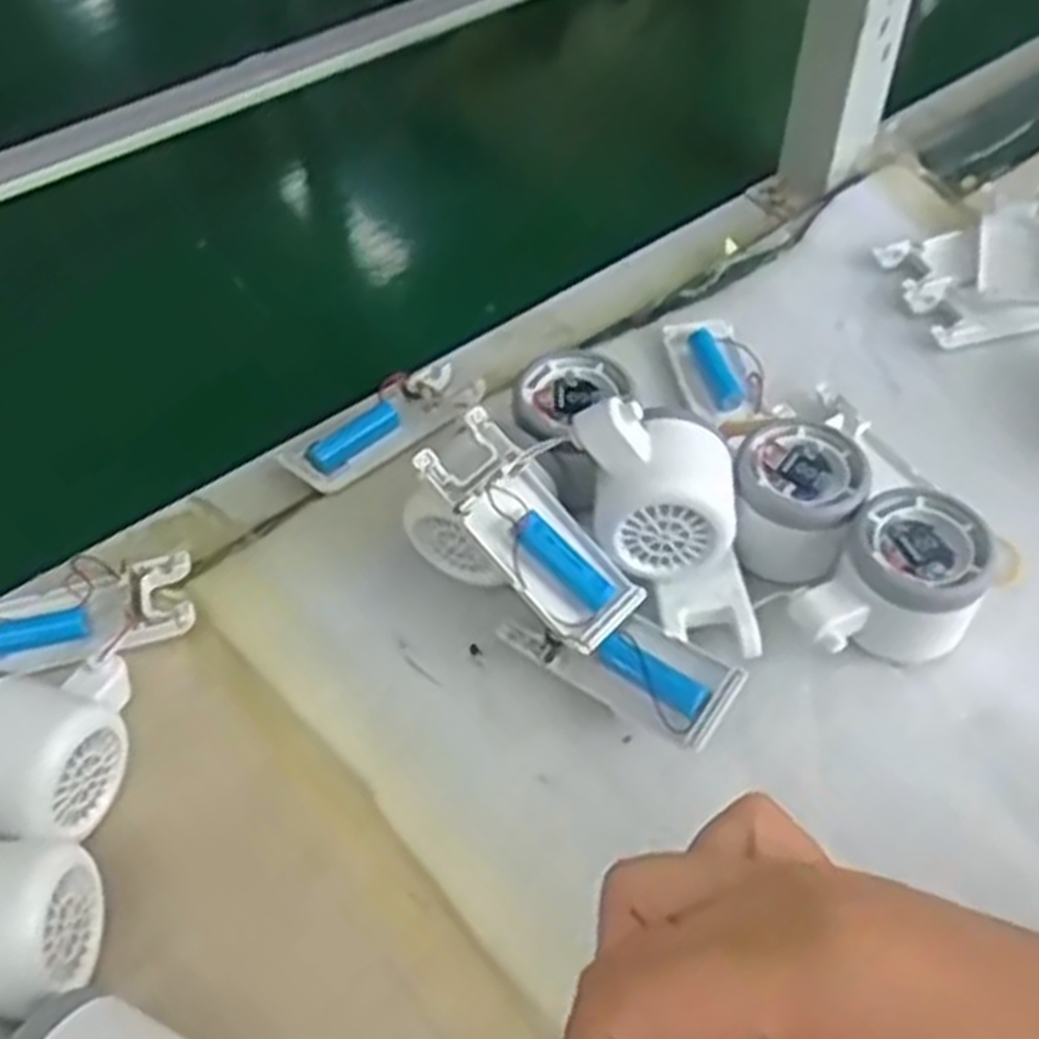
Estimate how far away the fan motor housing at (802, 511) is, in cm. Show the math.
Edge pixels: (800, 418), (800, 584)
Physical span ~ 7.4 cm
Apparent span = 584 - 418 = 166 px
Focal length ~ 1100 px
Depth = focal length * physical span / apparent span = 1100 * 7.4 / 166 = 49.0 cm
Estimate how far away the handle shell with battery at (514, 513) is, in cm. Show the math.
Edge pixels: (464, 414), (630, 615)
Physical span ~ 10.8 cm
Apparent span = sqrt((630 - 464)**2 + (615 - 414)**2) = 261 px
Depth = focal length * physical span / apparent span = 1100 * 10.8 / 261 = 45.5 cm
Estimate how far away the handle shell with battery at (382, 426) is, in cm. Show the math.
Edge pixels: (310, 486), (483, 378)
Physical span ~ 10.1 cm
Apparent span = sqrt((483 - 310)**2 + (486 - 378)**2) = 204 px
Depth = focal length * physical span / apparent span = 1100 * 10.1 / 204 = 54.5 cm
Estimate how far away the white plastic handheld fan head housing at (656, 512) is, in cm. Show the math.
Edge pixels: (629, 399), (684, 641)
Physical span ~ 10.4 cm
Apparent span = sqrt((684 - 629)**2 + (641 - 399)**2) = 248 px
Depth = focal length * physical span / apparent span = 1100 * 10.4 / 248 = 46.1 cm
